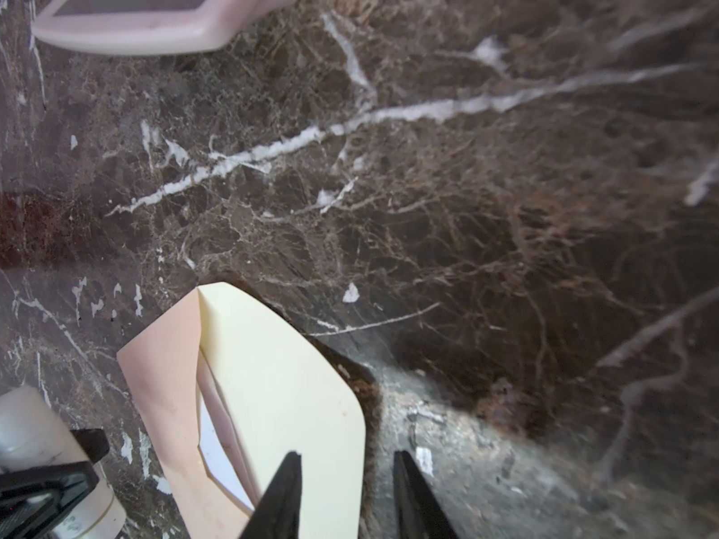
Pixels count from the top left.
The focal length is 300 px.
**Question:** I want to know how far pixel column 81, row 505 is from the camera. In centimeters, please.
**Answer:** 14.9 cm

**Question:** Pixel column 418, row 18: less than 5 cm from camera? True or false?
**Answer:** false

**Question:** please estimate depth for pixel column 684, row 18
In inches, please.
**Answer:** 3.1 in

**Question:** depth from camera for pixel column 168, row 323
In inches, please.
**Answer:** 7.0 in

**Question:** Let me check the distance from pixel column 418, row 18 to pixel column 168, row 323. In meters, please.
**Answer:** 0.191 m

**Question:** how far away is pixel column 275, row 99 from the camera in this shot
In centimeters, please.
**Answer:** 13.0 cm

